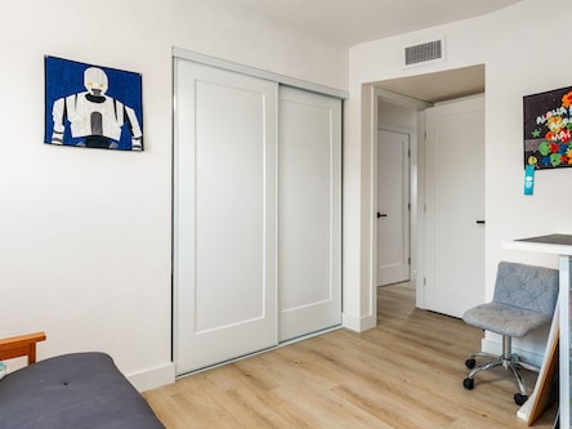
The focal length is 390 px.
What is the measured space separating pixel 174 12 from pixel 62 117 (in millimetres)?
969

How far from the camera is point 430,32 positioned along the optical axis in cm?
295

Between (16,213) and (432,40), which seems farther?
(432,40)

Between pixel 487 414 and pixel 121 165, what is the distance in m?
2.50

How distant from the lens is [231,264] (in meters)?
2.88

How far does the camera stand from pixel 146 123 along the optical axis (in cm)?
246

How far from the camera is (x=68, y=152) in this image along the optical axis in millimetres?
2213

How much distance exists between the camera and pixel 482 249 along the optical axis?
11.5 ft

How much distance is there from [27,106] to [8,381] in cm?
131

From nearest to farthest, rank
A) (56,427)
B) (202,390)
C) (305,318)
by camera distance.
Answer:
(56,427), (202,390), (305,318)

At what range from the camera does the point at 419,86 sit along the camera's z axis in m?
3.44

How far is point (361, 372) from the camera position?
8.86ft

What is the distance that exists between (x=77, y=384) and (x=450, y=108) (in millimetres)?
3601

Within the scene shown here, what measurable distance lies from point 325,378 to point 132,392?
4.69 feet

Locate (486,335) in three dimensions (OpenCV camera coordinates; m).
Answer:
(1.53, 0.92, 2.92)

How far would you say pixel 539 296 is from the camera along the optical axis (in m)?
2.42

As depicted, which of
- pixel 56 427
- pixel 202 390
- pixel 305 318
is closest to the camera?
pixel 56 427

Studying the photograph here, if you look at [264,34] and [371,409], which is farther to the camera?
[264,34]

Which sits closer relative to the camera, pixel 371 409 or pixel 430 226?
pixel 371 409

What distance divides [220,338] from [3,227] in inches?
58.0

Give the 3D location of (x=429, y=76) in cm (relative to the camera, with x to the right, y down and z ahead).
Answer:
(119, -114, 311)

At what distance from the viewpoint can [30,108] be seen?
210 centimetres

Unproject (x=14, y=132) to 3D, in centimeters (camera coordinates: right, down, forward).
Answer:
(-135, -42, 207)
